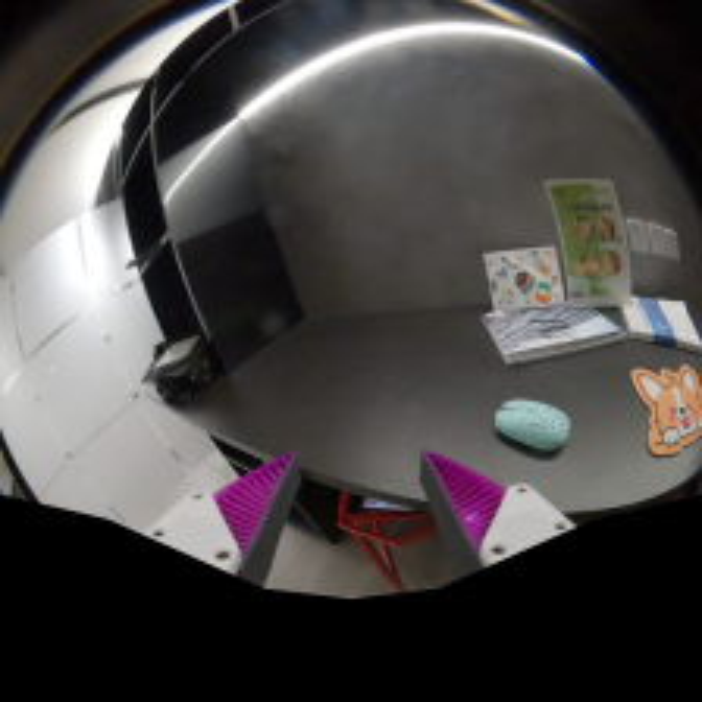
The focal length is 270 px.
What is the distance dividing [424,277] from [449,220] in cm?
18.4

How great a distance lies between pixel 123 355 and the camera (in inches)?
53.17

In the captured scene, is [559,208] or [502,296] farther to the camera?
[502,296]

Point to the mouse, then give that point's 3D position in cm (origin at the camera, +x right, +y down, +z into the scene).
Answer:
(534, 424), at (20.6, 8.4, 25.0)

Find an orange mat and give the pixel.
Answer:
(669, 405)

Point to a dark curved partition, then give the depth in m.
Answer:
(314, 189), 0.787 m

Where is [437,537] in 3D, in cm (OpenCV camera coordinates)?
(35.7, 78.1, 90.2)

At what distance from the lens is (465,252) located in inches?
26.09

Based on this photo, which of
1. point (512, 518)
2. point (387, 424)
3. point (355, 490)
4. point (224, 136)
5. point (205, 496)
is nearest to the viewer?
point (512, 518)

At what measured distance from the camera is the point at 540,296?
1.837 ft

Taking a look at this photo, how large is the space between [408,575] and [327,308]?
1100mm

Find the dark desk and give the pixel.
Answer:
(377,393)

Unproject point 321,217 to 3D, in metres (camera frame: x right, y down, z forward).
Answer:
(-0.100, -0.437, 0.830)

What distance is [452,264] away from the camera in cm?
69.7

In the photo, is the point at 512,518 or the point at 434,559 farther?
the point at 434,559

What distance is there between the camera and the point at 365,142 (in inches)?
24.92

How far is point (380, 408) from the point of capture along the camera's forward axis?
0.43 m

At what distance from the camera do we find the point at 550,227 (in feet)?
1.65

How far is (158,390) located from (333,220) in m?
0.81

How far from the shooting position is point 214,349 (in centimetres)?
75.1

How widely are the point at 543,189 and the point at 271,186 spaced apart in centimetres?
90.3
